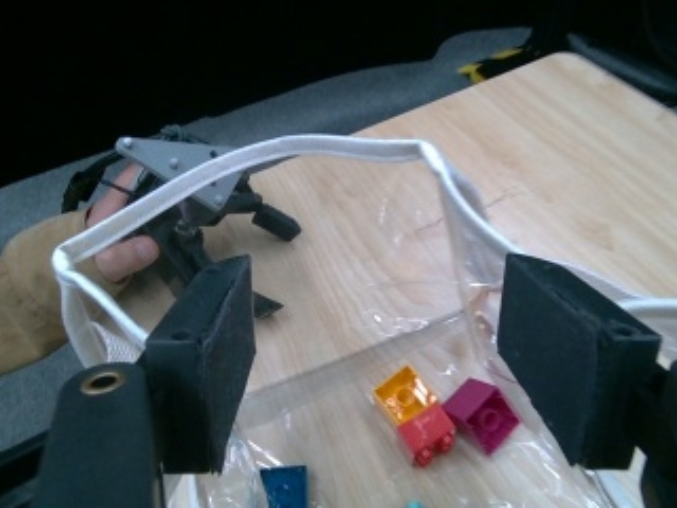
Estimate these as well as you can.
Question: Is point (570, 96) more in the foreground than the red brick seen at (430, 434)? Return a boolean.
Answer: False

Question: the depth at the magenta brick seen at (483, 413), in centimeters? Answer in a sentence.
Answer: The distance from the camera to the magenta brick seen at (483, 413) is 28.7 centimeters.

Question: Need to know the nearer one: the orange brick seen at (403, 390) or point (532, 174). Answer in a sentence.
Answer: Measured from the camera, the closer of the orange brick seen at (403, 390) and point (532, 174) is the orange brick seen at (403, 390).

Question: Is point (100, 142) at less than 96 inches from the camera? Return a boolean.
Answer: True

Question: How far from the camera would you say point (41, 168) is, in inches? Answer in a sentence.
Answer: Point (41, 168) appears at a camera distance of 50.8 inches.

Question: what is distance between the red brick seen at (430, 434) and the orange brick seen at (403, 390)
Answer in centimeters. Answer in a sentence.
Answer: The distance separating the red brick seen at (430, 434) and the orange brick seen at (403, 390) is roughly 3.5 centimeters.

